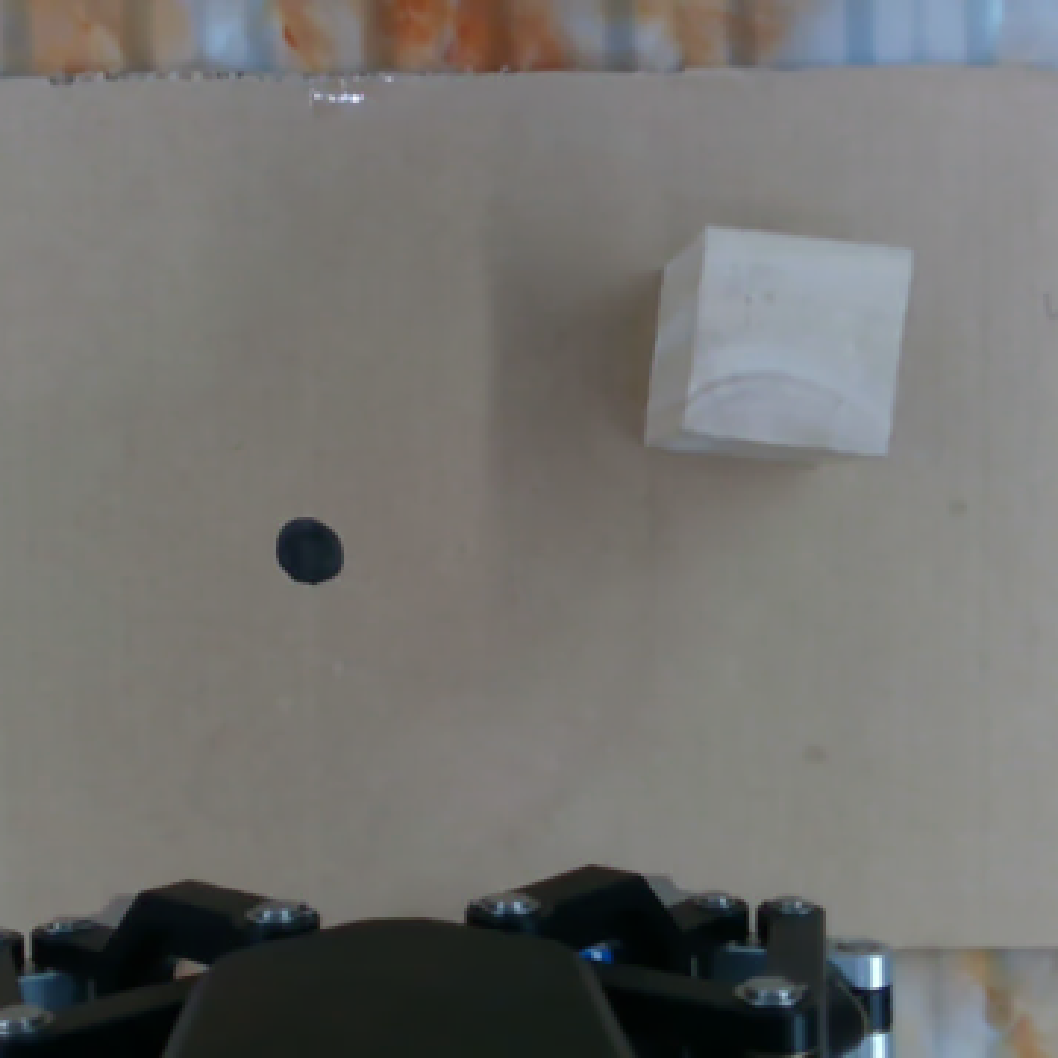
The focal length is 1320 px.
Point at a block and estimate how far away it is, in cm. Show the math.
Location: (780, 304)
Edge pixels: (767, 457), (791, 235)
Span in pixels = sqrt((791 - 767)^2 + (457 - 235)^2) = 223 px
True span: about 6.3 cm
Depth = focal length * true span / span in pixels = 1320 * 6.3 / 223 = 37.3 cm
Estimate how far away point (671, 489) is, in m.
0.441
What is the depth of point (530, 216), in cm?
44.0
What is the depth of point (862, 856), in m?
0.444
